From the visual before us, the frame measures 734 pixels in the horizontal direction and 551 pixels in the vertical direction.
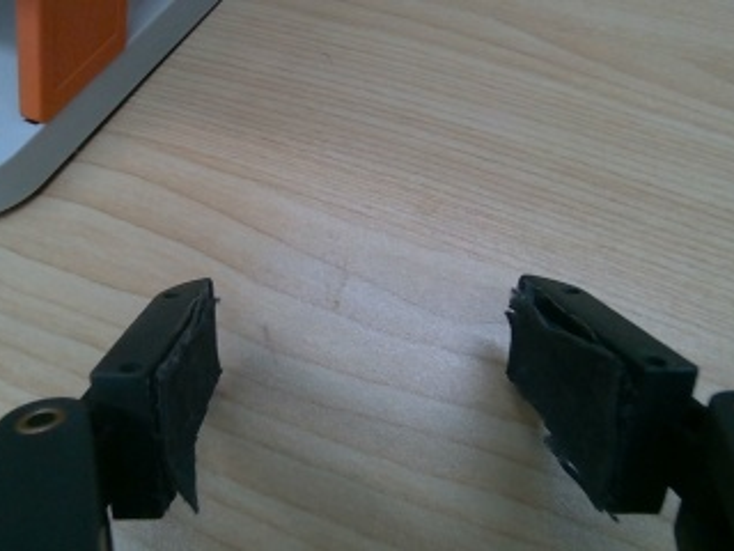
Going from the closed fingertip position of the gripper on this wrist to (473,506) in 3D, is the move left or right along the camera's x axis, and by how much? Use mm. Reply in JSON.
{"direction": "right", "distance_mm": 21}

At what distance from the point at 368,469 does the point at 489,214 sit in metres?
0.070

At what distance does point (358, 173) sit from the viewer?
13.7 cm

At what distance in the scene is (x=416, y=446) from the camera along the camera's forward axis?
3.98 inches

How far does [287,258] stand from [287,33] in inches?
3.57

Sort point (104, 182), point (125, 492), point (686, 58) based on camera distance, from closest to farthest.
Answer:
point (125, 492) → point (104, 182) → point (686, 58)

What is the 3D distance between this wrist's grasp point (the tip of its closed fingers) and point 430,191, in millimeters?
40

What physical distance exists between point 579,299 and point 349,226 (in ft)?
0.201

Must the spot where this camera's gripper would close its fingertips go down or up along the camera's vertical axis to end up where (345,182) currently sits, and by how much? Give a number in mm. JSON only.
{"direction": "up", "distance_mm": 32}

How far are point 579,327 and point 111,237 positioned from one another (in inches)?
4.33

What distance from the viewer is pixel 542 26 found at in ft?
0.562

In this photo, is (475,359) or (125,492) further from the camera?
(475,359)

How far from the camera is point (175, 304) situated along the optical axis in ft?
0.262

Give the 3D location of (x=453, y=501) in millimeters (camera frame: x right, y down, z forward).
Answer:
(16, 43, 96)

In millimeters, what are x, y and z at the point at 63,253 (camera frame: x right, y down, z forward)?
(-78, -6, 121)

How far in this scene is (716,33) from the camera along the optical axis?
17.0cm

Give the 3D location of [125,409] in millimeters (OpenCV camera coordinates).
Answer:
(-31, 17, 60)

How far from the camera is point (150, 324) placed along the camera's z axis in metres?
0.073

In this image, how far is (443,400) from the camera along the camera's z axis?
106mm

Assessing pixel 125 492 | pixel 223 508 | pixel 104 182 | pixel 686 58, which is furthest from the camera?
pixel 686 58

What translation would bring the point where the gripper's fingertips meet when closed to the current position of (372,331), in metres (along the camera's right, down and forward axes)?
(0.002, 0.006, 0.001)

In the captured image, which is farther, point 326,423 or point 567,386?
point 326,423

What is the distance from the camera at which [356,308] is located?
0.116m

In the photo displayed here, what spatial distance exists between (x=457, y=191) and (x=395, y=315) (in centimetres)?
4.1

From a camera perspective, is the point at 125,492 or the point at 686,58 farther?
the point at 686,58

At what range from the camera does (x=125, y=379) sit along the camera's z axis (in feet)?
0.195

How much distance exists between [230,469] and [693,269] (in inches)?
4.52
